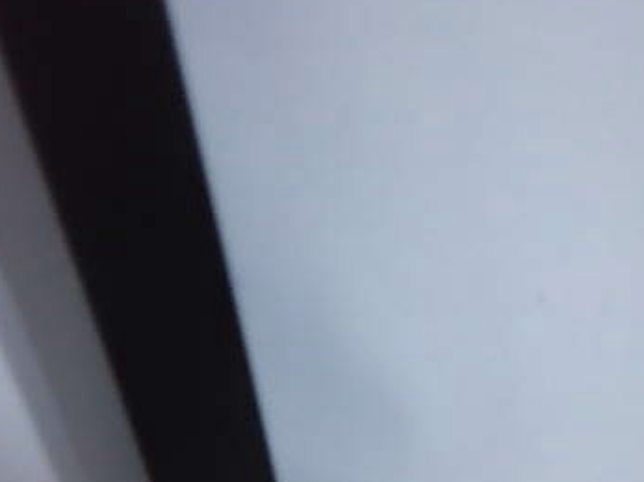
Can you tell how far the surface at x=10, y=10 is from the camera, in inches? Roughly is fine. 3 in.
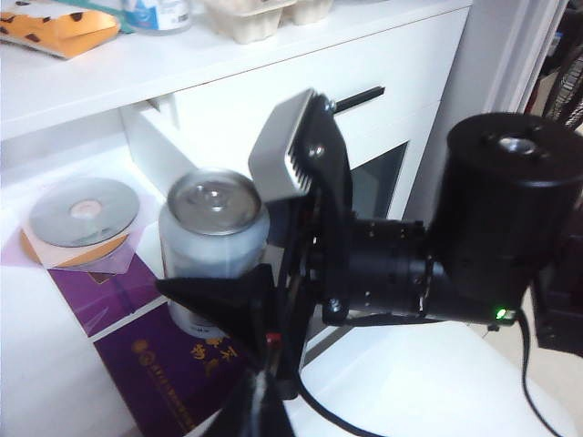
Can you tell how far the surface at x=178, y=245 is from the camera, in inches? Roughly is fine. 9 in.
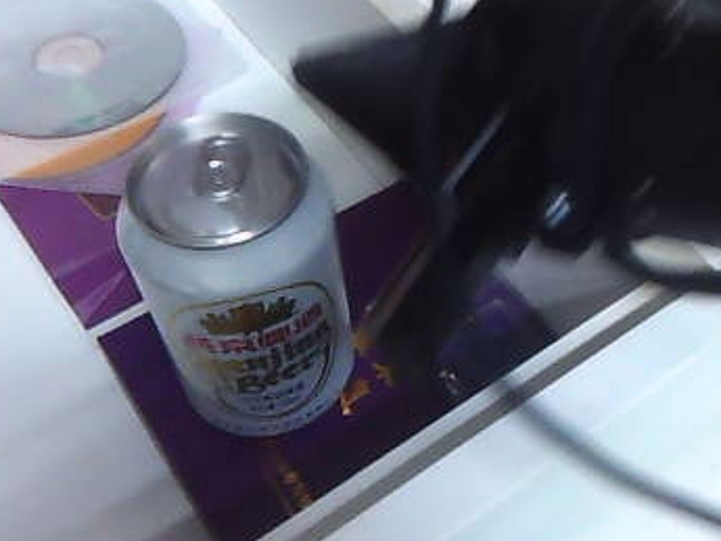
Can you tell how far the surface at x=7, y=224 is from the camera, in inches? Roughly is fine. 19 in.
